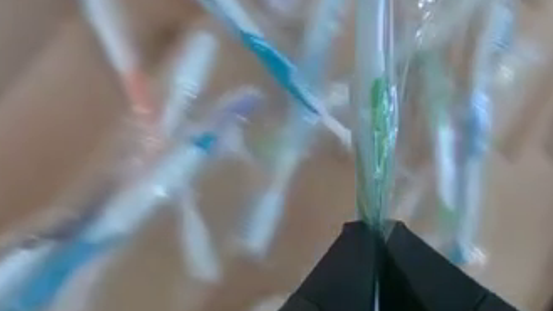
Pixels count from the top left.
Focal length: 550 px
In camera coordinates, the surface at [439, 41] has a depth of 13.1 inches.
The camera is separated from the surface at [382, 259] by 3.4 inches.
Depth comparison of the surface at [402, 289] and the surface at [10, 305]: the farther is the surface at [10, 305].
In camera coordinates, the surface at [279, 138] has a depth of 11.6 inches.
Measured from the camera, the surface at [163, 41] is 10.7 inches away.
